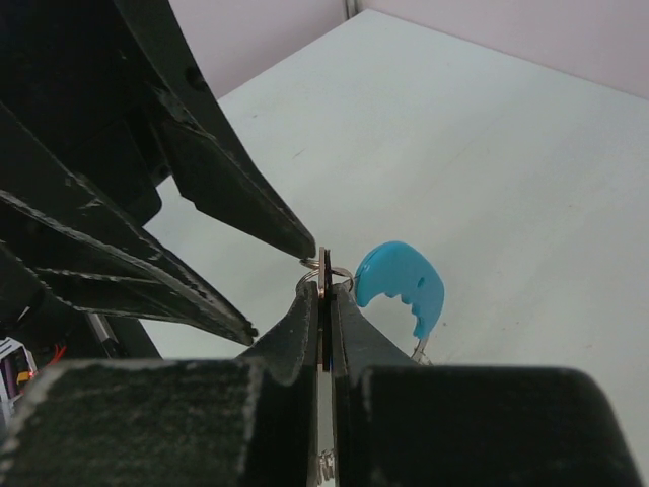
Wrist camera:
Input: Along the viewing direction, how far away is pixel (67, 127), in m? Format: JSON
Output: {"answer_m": 0.139}
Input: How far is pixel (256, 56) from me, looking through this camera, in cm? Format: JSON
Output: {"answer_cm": 79.1}
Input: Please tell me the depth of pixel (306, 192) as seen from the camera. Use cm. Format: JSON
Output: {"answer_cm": 55.2}
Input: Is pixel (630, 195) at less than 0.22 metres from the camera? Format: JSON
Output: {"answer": false}
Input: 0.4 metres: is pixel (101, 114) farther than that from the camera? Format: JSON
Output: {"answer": false}
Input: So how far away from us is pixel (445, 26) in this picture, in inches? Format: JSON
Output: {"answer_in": 29.0}
